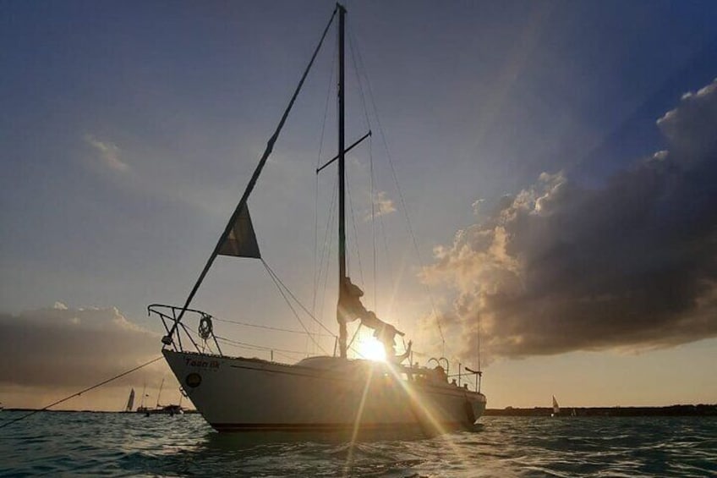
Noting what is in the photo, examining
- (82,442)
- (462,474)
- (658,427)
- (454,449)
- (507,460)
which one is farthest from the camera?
(658,427)

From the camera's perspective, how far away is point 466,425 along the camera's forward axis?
3008 centimetres

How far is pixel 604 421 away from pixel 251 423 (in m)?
67.6

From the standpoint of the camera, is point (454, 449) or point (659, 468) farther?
point (454, 449)

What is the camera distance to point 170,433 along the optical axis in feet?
84.5

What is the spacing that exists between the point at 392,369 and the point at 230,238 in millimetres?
10677

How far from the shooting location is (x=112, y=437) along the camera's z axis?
72.4 ft

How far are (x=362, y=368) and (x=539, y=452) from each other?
8.13m

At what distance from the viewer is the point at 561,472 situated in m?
10.5

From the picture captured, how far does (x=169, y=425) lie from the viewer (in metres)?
39.7

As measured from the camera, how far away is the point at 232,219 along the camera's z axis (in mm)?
18609

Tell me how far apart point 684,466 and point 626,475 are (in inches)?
123

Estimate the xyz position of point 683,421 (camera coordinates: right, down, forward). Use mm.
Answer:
(46992, 26399, 62625)

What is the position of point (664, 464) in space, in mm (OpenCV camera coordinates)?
(8719, 6416, 12359)

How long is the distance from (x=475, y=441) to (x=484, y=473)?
10307mm

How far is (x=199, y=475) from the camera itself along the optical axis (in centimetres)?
970

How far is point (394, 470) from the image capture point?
10164 mm

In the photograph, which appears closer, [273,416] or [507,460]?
[507,460]

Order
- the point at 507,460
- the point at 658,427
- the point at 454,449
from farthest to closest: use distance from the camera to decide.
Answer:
the point at 658,427 > the point at 454,449 > the point at 507,460

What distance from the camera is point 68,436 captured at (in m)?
22.3

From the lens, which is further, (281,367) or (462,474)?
(281,367)

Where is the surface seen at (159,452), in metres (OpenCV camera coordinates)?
(-6.71, 7.18, 14.61)

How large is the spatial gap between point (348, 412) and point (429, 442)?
12.6 feet
